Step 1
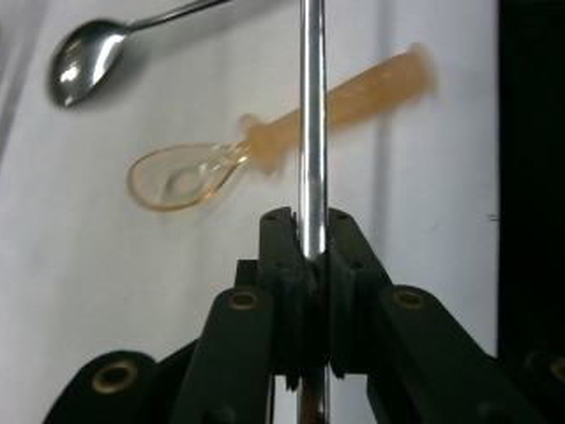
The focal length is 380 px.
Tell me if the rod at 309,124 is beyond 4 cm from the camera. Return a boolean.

true

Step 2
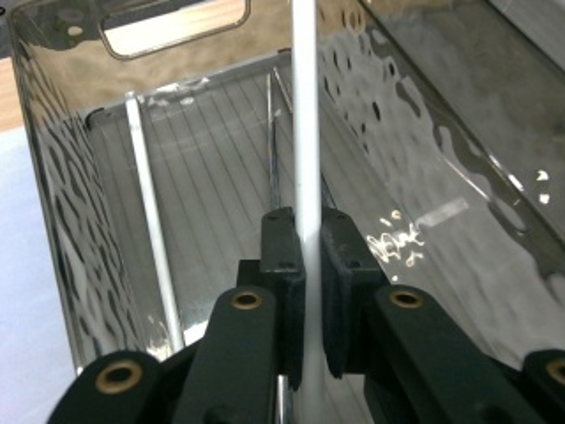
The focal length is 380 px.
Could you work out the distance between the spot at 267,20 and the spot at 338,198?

about 12.4 cm

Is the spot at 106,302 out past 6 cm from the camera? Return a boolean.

true

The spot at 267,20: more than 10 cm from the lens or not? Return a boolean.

true

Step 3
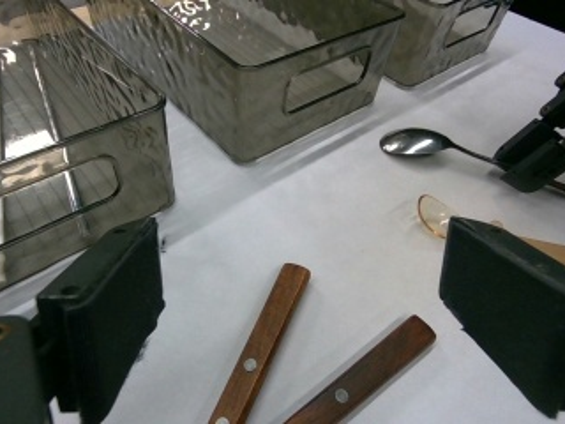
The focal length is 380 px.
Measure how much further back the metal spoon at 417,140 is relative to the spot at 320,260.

about 7.0 cm

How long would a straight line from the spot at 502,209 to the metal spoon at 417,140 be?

about 7.8 cm

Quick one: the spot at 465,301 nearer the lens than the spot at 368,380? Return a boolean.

true

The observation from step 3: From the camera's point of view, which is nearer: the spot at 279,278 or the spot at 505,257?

the spot at 505,257

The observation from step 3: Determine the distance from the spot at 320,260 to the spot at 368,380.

about 7.3 cm

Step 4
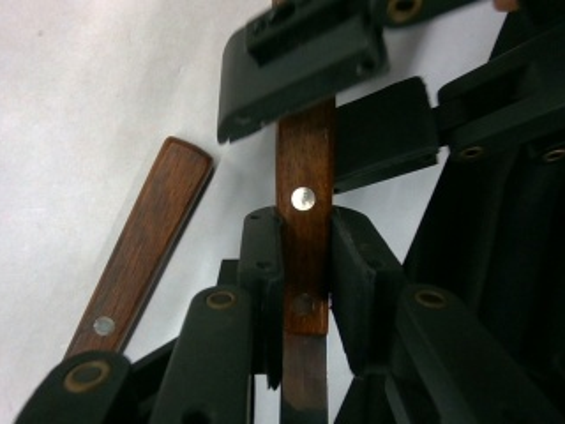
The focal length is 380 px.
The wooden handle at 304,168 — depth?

about 8.5 cm

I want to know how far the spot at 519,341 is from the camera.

about 20.7 cm

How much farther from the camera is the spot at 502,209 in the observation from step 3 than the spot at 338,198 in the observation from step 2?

5.7 cm

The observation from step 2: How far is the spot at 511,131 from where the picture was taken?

about 19.1 cm

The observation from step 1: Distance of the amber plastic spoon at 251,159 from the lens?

about 15.9 cm

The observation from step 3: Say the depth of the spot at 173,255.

about 22.1 cm

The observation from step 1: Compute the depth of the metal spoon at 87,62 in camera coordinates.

about 17.7 cm

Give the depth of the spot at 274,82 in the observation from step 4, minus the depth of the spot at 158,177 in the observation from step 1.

-8.7 cm

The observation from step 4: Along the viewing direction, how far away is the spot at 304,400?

about 9.2 cm

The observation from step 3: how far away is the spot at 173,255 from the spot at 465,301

about 16.7 cm

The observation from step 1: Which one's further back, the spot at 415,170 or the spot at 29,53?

the spot at 29,53

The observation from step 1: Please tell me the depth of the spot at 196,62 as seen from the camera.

about 17.9 cm

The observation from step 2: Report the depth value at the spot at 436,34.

about 21.4 cm

